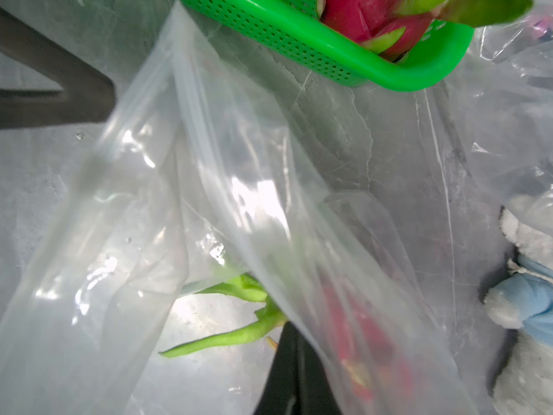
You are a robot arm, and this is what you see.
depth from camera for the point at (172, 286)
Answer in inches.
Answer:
9.2
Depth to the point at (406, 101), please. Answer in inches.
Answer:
10.6
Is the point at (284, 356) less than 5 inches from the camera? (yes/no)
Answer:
yes
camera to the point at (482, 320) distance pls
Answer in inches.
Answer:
12.6
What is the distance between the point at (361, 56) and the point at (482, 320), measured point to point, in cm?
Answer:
38.4
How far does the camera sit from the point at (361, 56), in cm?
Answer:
14.6
